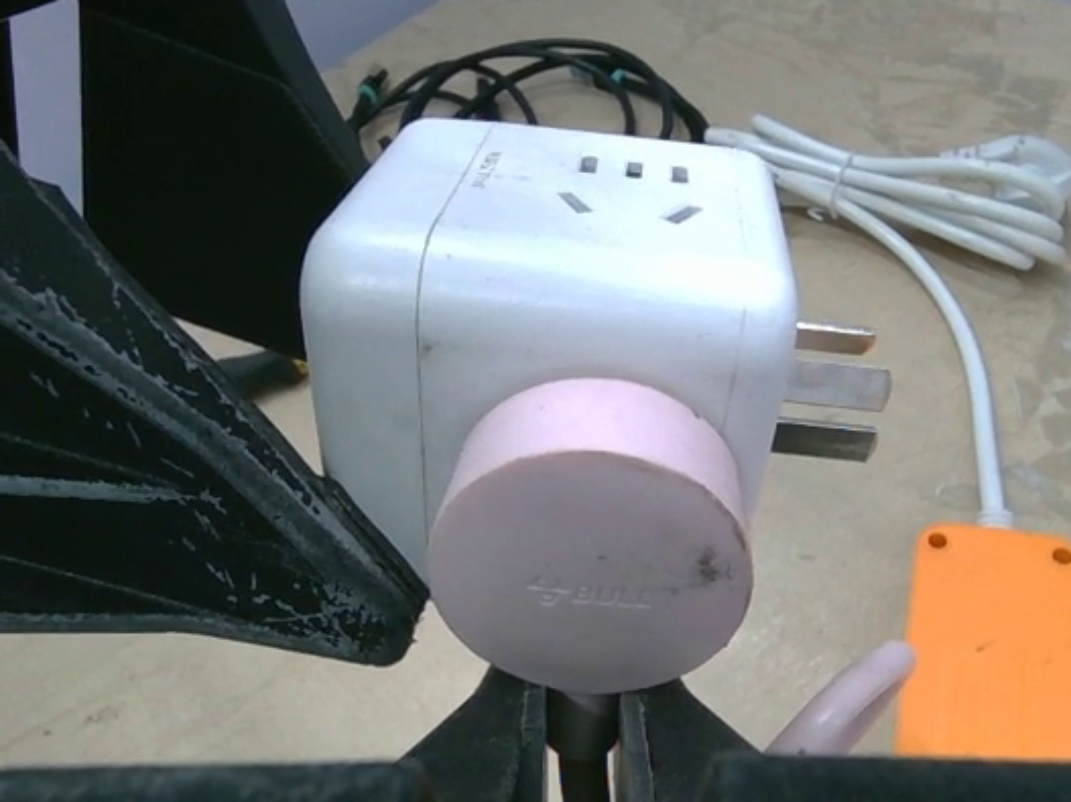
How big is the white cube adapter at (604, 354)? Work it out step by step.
Physical size ≈ 6.5 cm
Edges: (384, 531), (779, 215)
Apparent size = √((779 - 384)² + (531 - 215)²) = 506 px
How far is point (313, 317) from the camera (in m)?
0.100
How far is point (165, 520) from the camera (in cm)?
10.4
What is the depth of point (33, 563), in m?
0.107
